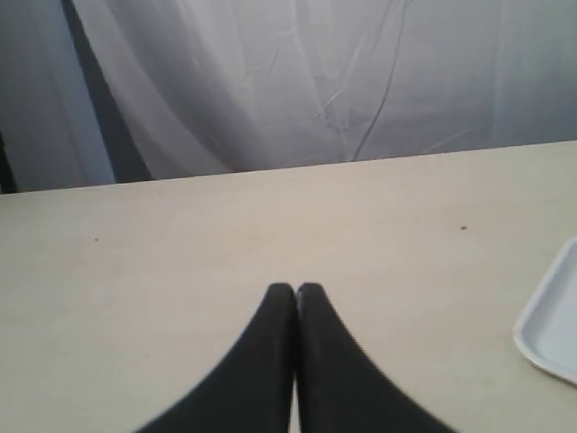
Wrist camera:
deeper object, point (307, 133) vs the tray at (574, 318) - point (307, 133)
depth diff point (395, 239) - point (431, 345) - 4.9 inches
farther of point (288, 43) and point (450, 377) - point (288, 43)
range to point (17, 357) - 15.4 inches
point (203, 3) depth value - 27.9 inches
